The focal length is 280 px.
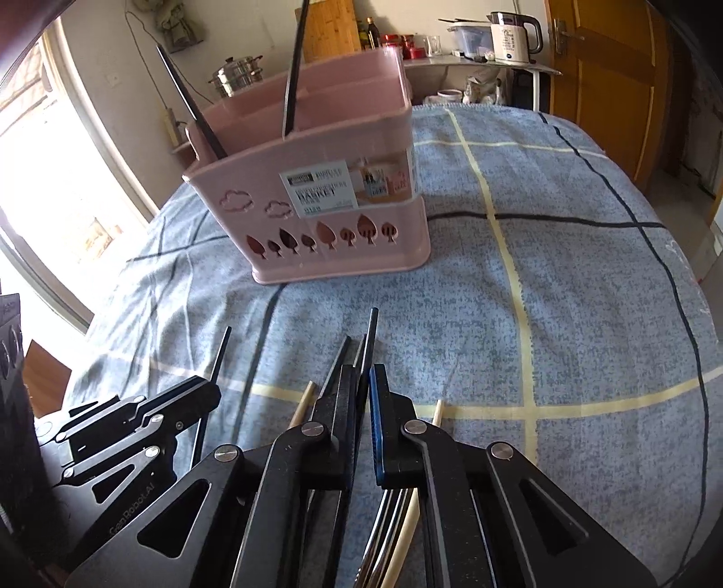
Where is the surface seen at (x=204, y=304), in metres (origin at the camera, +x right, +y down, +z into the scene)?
(-0.139, 0.000, 0.221)

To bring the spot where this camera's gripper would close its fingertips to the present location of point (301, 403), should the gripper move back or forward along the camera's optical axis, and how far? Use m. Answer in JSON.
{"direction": "forward", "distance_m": 0.023}

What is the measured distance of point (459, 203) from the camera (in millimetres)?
219

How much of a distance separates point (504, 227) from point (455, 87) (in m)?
1.449

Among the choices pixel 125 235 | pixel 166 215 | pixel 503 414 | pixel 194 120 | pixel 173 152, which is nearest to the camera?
pixel 503 414

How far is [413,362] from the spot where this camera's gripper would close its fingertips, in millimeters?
37

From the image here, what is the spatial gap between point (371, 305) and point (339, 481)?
0.411 ft

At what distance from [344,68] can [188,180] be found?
13.6cm

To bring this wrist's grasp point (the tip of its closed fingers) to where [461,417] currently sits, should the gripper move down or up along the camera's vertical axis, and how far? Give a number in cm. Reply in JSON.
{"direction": "down", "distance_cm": 2.1}

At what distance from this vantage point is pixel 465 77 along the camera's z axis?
0.983 meters

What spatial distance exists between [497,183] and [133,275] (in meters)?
0.477

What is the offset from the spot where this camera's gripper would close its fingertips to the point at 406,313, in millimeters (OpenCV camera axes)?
(28, -31, 42)

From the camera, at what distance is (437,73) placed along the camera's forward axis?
1047 millimetres

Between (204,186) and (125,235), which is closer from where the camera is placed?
(204,186)

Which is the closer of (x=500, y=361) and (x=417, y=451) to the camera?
(x=417, y=451)

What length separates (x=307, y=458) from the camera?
7.0 cm

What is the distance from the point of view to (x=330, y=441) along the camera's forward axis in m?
0.076

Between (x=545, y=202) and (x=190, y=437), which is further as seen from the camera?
(x=545, y=202)

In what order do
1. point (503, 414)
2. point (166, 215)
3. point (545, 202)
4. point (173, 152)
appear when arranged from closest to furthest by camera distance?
point (503, 414)
point (545, 202)
point (166, 215)
point (173, 152)

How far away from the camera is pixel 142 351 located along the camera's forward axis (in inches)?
8.36

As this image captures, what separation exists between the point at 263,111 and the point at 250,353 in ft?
0.546

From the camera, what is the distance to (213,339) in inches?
7.70

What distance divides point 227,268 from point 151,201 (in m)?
1.318

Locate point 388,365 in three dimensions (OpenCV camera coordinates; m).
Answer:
(0.016, 0.035, 0.155)

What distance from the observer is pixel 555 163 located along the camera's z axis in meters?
0.231

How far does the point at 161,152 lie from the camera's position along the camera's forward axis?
1.005m

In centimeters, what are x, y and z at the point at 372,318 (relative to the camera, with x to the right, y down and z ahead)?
(0.8, 0.9, 17.1)
